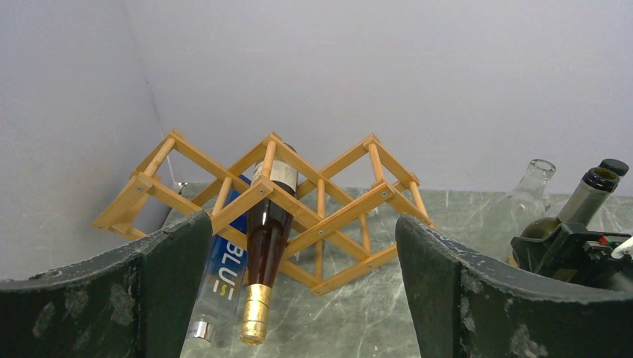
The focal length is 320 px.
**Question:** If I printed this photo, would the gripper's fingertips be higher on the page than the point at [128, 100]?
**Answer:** no

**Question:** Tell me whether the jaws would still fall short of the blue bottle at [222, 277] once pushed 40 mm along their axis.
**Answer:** yes

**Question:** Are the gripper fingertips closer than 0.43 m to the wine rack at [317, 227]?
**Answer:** yes

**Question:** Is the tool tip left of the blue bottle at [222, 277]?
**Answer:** no

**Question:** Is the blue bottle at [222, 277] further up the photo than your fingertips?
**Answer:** no

